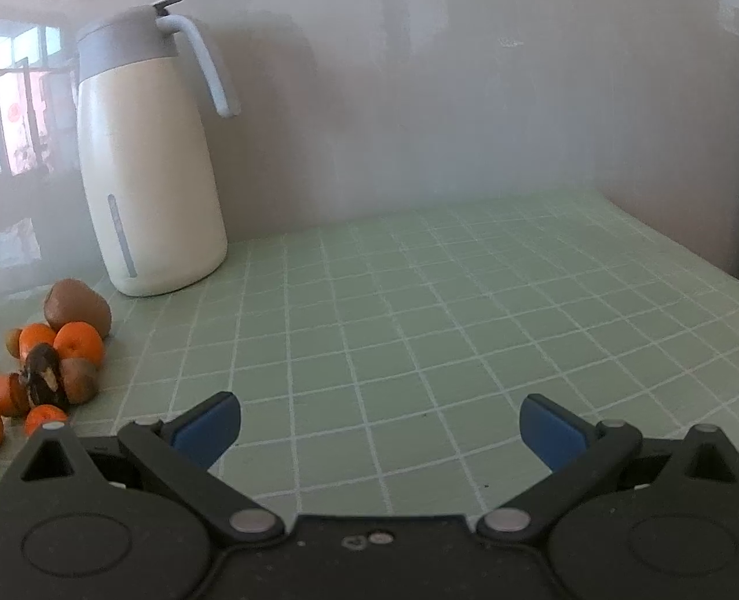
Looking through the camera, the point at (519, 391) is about 21.2cm away.
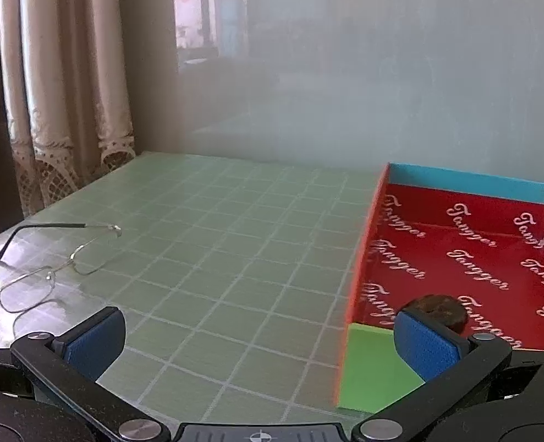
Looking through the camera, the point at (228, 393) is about 20.3cm away.
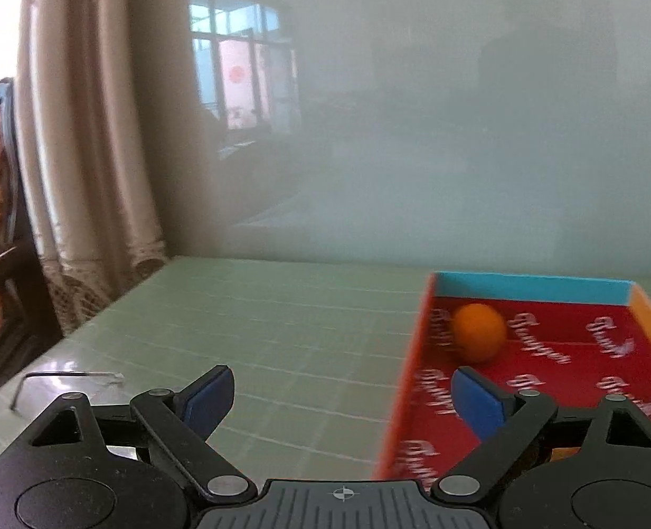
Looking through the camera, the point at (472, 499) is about 5.5cm away.
